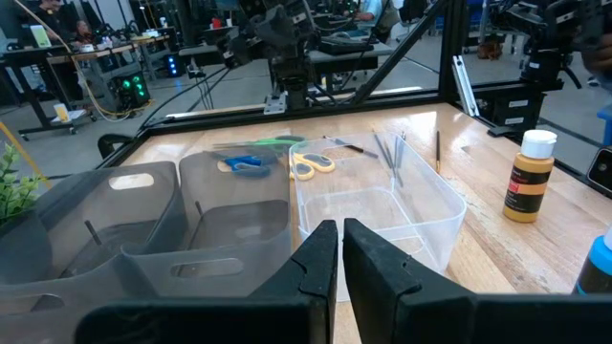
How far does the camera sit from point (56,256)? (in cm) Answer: 35cm
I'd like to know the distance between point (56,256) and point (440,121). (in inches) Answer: 26in
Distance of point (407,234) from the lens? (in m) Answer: 0.25m
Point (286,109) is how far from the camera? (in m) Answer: 0.74m
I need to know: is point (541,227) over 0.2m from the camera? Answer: yes
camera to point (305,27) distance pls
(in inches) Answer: 21in
